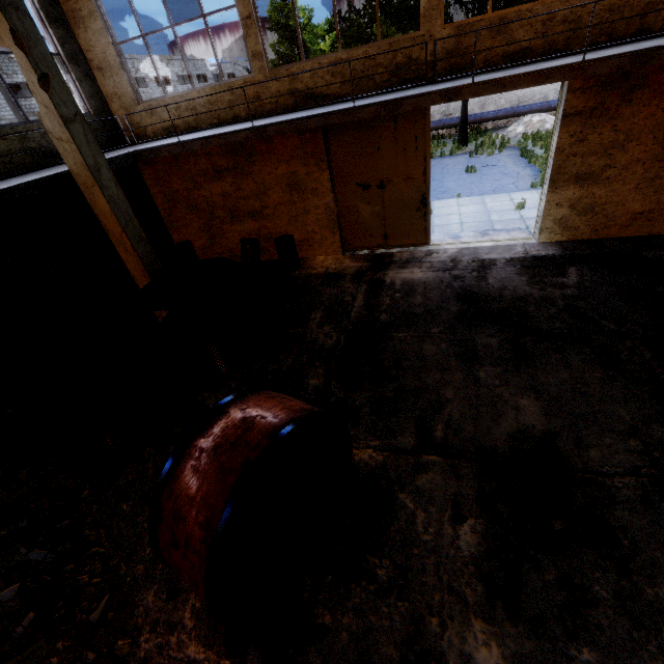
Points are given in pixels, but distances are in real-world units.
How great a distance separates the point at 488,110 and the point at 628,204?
898 inches

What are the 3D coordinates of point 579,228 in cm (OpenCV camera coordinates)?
(652, -272, 874)

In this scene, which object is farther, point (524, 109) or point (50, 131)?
point (524, 109)

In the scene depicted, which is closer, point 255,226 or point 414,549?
point 414,549

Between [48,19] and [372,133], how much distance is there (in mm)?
8421

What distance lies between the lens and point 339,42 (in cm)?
763

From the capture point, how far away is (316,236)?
34.9ft

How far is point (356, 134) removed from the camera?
8.89 m

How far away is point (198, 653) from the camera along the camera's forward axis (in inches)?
136

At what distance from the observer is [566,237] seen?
8.94 m

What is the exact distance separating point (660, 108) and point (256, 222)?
10210 millimetres

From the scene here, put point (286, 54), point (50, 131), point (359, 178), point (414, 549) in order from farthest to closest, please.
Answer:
point (286, 54) > point (359, 178) > point (50, 131) > point (414, 549)

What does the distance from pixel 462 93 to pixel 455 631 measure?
757 cm

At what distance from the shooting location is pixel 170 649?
3516mm

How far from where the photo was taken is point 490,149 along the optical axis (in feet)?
63.5

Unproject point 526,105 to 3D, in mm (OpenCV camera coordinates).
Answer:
(14099, -16430, 24062)

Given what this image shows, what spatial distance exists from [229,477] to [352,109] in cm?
649

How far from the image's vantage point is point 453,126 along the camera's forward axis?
2494cm

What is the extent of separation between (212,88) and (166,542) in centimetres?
1028

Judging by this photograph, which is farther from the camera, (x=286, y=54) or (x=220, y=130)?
(x=286, y=54)

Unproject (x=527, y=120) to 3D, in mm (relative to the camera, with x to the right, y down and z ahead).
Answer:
(12895, -13921, 21891)

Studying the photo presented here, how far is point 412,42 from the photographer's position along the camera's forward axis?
7.29 m

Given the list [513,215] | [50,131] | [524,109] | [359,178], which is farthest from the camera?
[524,109]
